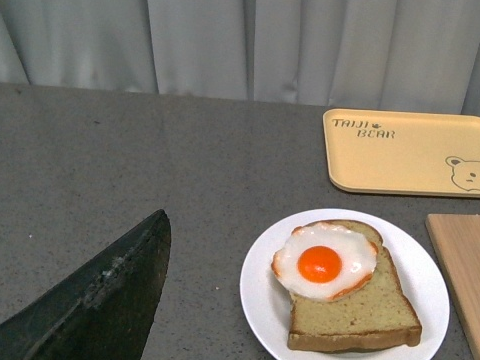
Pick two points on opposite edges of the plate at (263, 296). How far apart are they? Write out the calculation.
True size ≈ 19.5 cm
Edges: (241, 297), (448, 297)
Size in the image = 448 - 241 = 207 px
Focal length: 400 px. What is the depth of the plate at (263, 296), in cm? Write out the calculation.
Distance = focal length * true size / size in the image = 400 * 19.5 / 207 = 37.7 cm
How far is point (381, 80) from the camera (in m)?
0.726
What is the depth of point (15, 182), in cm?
52.8
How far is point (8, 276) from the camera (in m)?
0.403
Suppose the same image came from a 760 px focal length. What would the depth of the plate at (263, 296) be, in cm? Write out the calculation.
Distance = focal length * true size / size in the image = 760 * 19.5 / 207 = 71.6 cm
